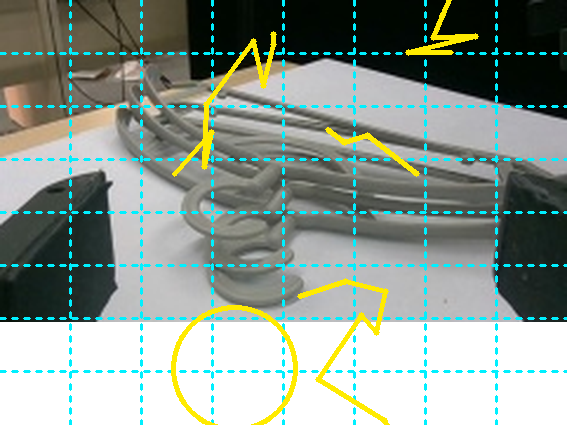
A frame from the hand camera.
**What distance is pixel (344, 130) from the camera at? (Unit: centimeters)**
Around 49.0 centimeters.

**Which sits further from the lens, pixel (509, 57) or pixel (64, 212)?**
Pixel (509, 57).

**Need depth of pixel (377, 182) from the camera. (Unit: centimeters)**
Around 36.6 centimeters.

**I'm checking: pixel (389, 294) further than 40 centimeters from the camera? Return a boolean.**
False

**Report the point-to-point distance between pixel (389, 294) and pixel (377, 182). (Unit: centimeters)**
Around 8.6 centimeters.

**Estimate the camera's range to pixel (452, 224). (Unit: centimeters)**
Around 36.6 centimeters.

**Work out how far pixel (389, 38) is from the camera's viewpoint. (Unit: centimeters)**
Around 125.3 centimeters.

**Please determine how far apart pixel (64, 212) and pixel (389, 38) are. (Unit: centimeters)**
Around 124.8 centimeters.

